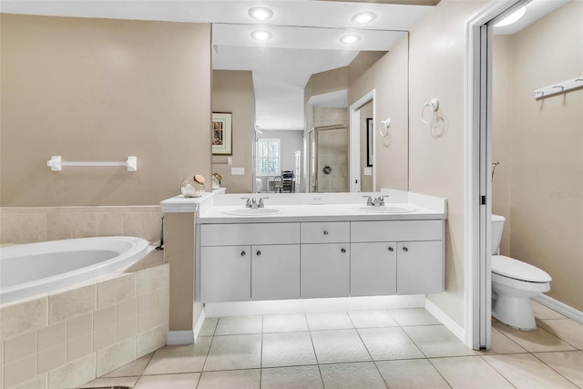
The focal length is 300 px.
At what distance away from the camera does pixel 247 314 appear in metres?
2.24

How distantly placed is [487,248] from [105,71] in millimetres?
2924

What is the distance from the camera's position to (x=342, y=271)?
199 cm

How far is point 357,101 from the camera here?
2.50m

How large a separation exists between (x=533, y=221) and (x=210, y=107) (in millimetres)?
2842

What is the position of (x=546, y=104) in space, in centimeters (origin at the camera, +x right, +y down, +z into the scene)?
(203, -72, 237)

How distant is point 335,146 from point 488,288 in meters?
1.44

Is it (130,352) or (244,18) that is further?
(244,18)

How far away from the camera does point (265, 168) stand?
2453 mm

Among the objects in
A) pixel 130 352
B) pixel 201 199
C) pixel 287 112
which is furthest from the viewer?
pixel 287 112

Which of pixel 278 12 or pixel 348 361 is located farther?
pixel 278 12

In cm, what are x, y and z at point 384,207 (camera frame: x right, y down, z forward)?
(74, 10, 235)

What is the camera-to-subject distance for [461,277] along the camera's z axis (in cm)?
191

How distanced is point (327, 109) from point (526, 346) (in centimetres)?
210

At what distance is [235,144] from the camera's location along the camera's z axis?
243 centimetres

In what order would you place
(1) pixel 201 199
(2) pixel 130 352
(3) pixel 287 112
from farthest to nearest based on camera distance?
(3) pixel 287 112 > (1) pixel 201 199 > (2) pixel 130 352

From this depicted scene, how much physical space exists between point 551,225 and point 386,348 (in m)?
1.74

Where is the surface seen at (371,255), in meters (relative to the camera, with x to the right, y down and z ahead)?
(0.54, 0.41, 2.01)

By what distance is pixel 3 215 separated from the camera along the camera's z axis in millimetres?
2213

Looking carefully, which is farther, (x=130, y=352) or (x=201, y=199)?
(x=201, y=199)

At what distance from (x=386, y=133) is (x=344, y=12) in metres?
0.99

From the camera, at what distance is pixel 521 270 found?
2047 millimetres

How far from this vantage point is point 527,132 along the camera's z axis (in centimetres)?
253
